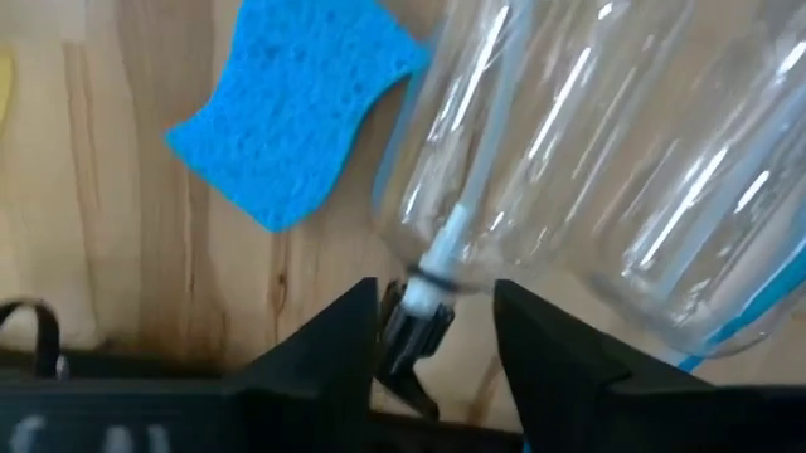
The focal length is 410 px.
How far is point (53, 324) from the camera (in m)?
0.21
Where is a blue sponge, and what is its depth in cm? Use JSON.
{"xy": [323, 50], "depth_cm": 15.9}
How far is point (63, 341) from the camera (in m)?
0.23
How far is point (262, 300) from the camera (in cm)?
21.7
